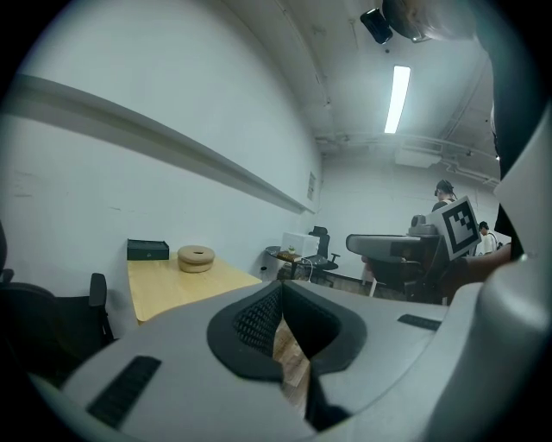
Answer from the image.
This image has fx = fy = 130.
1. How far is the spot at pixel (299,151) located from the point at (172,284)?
It's about 7.3 ft.
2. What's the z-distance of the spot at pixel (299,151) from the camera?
6.5 ft, roughly.
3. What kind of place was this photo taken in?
It is an indoor room with plain white walls, like an office or a lab.
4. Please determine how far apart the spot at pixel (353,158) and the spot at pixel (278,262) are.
I'd say 10.3 ft.
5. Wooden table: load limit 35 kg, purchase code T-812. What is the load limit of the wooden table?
35 kg
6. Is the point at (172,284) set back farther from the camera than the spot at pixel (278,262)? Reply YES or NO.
NO
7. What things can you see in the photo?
There are gripper jaws, a table, a dark box, a round tan object, office chairs, a black-and-white square marker, a ceiling light and people.
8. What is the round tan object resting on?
The light wooden table
